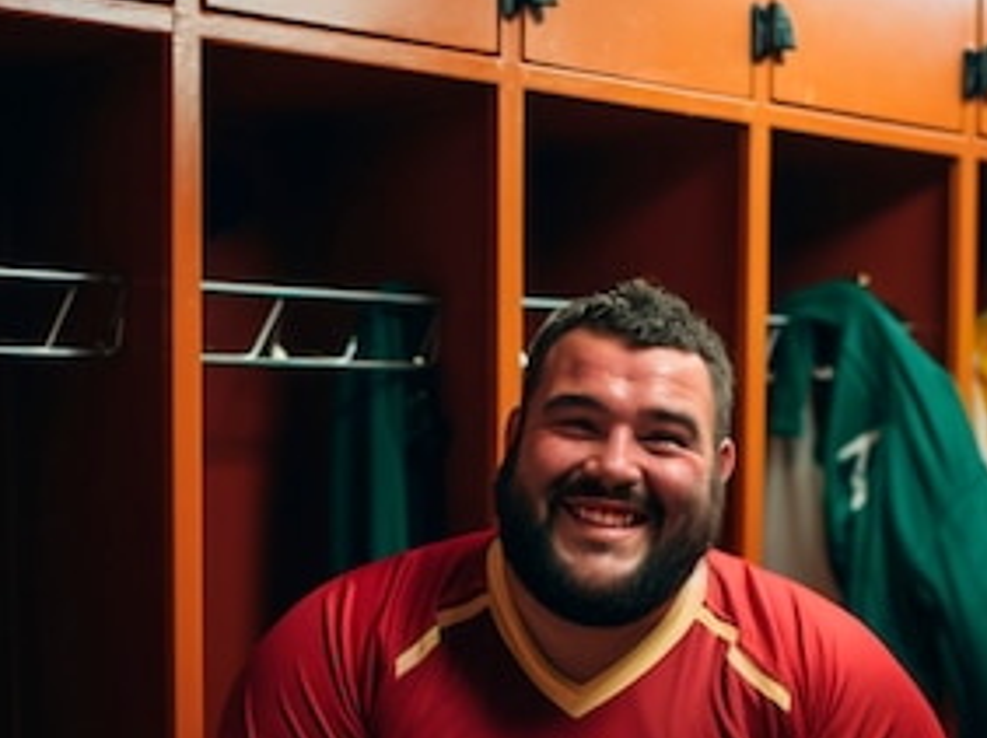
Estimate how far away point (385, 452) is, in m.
2.330
